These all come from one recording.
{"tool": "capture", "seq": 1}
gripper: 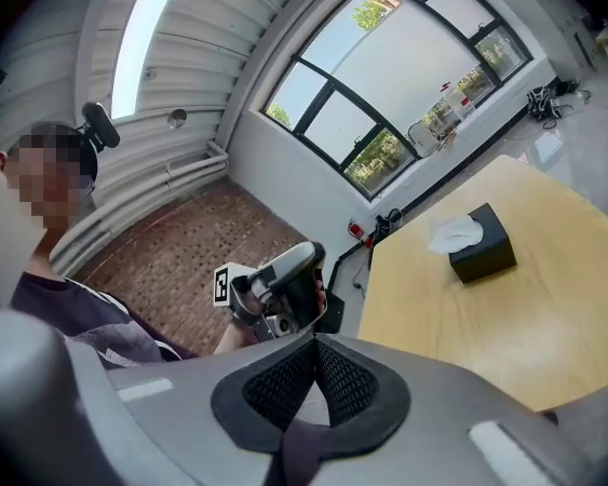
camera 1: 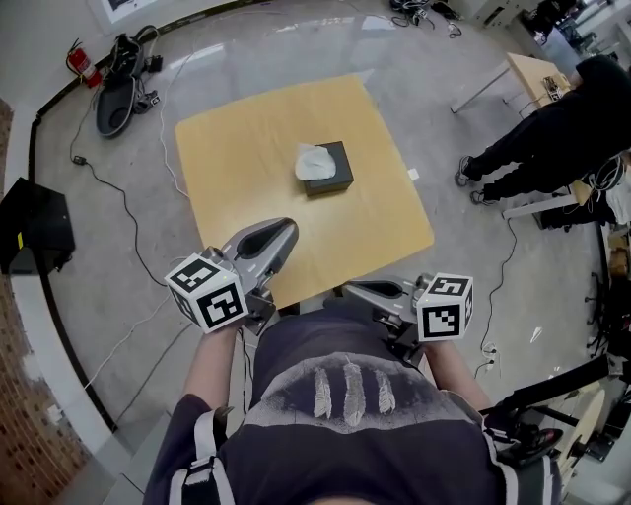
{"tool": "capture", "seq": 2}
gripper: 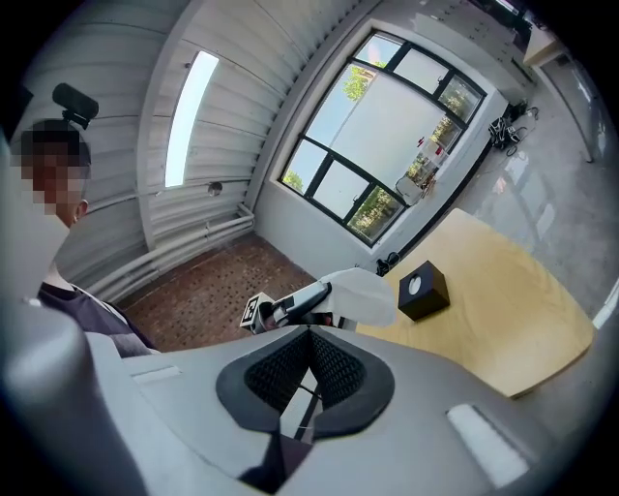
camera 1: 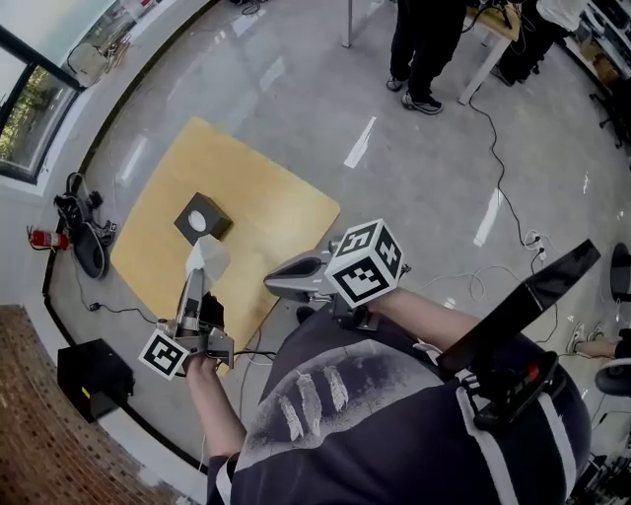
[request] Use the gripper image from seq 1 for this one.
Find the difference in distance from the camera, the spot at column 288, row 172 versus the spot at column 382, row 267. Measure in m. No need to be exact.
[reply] around 1.8 m
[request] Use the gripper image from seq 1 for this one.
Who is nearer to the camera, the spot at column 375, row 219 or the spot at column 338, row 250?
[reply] the spot at column 375, row 219
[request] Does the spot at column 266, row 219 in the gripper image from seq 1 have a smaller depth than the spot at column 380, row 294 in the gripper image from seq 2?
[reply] no
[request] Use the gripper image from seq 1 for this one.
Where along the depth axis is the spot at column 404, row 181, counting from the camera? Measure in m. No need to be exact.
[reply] around 1.7 m
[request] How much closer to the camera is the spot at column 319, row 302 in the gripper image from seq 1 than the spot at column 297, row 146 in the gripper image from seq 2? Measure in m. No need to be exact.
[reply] 2.1 m
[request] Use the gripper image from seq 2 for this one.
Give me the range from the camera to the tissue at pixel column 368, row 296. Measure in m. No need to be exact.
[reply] around 0.2 m
